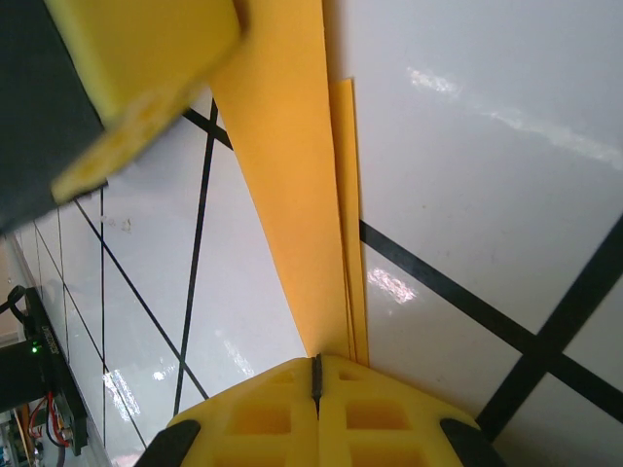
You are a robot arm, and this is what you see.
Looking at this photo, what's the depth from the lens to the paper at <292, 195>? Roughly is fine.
4 inches.

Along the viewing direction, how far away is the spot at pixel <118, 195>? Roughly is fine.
7 inches.

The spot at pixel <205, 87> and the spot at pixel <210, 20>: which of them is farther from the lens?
The spot at pixel <205, 87>.

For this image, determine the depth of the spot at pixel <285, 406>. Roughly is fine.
3 inches.

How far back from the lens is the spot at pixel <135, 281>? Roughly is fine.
7 inches.

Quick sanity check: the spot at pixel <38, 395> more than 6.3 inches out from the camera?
Yes.

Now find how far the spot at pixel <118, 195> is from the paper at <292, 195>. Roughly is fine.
5 inches.

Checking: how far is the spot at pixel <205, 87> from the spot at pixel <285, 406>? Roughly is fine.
4 inches.

